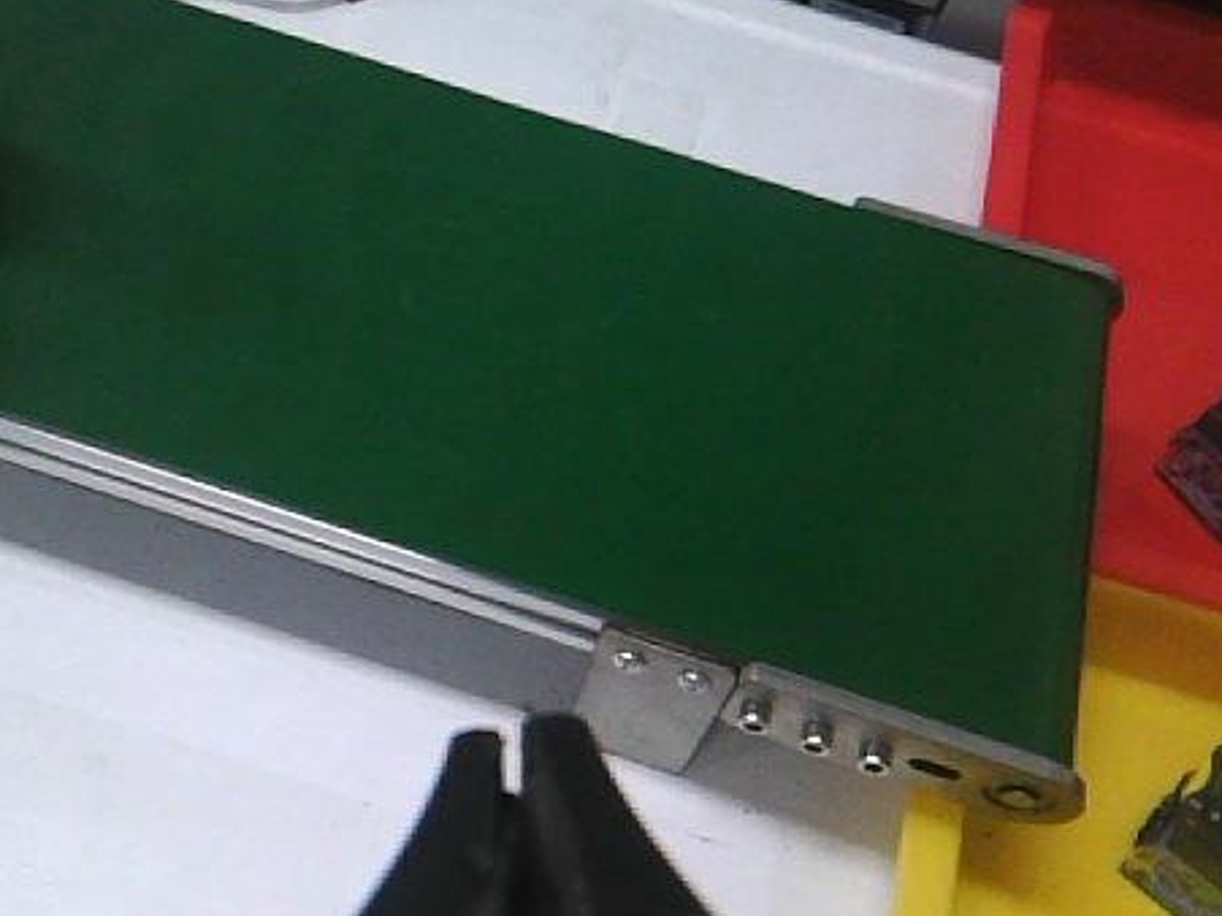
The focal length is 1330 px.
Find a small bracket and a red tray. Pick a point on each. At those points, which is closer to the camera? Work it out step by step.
Small bracket: pixel (651, 700), depth ≈ 32.8 cm
Red tray: pixel (1180, 144), depth ≈ 50.9 cm
Compare the depths: 32.8 < 50.9
Closer to the camera: small bracket
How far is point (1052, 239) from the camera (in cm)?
47.7
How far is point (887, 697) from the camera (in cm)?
30.4
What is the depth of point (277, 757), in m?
0.36
